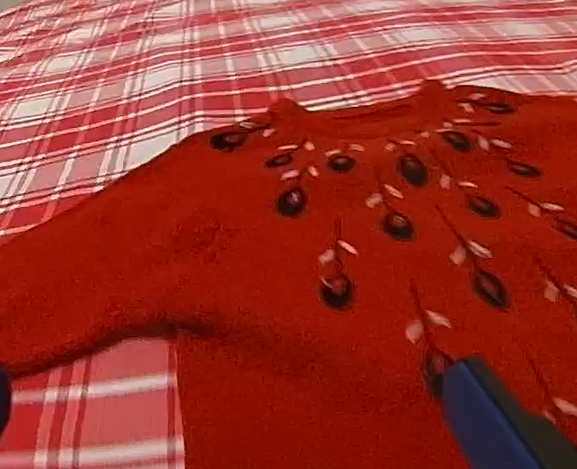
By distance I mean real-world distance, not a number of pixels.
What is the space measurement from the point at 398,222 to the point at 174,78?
351 mm

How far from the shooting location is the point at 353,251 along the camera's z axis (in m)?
0.312

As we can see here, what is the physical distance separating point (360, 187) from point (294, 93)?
180mm

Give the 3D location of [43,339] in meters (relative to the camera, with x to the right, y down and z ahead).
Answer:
(-0.140, 0.063, 0.273)

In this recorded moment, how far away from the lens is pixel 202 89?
529 mm

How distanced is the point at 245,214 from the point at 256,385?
5.43 inches

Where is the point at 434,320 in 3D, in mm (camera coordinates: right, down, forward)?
(77, 45, 262)

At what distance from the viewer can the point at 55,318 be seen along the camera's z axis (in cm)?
28.6

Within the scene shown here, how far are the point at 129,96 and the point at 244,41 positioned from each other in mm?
192

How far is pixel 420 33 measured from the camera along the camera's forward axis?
0.615m

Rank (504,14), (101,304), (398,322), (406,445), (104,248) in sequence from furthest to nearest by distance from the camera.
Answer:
1. (504,14)
2. (104,248)
3. (101,304)
4. (398,322)
5. (406,445)

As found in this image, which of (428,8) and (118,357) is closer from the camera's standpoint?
(118,357)

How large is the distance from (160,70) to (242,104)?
0.165 metres

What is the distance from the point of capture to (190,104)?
49.8cm

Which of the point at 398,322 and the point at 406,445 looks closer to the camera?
the point at 406,445

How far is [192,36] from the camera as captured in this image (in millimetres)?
693

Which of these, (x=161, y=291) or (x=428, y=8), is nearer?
(x=161, y=291)

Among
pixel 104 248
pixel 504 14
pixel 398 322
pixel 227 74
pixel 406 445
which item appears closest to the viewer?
pixel 406 445

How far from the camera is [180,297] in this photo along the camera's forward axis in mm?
290

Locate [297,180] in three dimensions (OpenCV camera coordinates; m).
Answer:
(0.007, -0.039, 0.377)

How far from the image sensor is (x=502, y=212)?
0.327 meters

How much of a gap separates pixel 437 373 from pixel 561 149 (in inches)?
9.77

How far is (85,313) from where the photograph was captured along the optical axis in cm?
28.7
